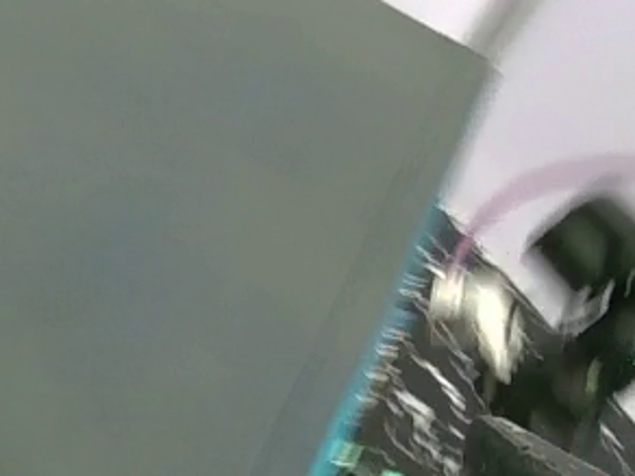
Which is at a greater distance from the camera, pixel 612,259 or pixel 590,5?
Pixel 590,5 sits farther back.

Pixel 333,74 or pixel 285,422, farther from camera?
Pixel 333,74 is further.

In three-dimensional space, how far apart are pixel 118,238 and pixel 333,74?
Around 7.2 in.

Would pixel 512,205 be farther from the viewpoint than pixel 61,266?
yes

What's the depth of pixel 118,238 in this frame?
Around 12.1 in.

